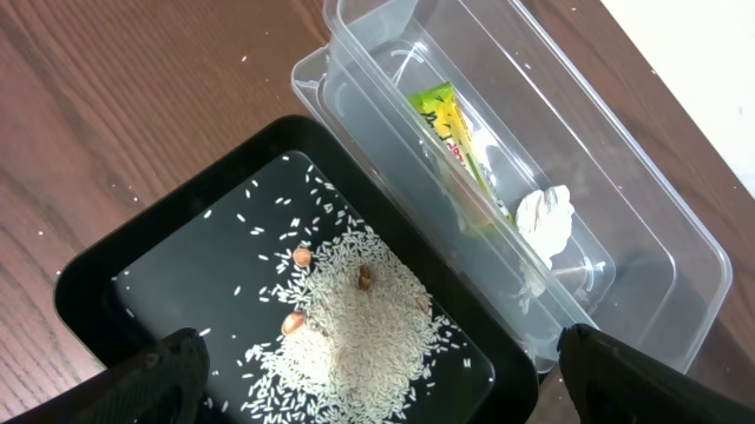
### What lateral offset do the fingertips have to make up to be aligned with the black tray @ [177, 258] in centimeters? Count right as positive.
-14.0

### Forward gap along the gripper's axis between gripper tips and the black tray in centimeters?
15.1

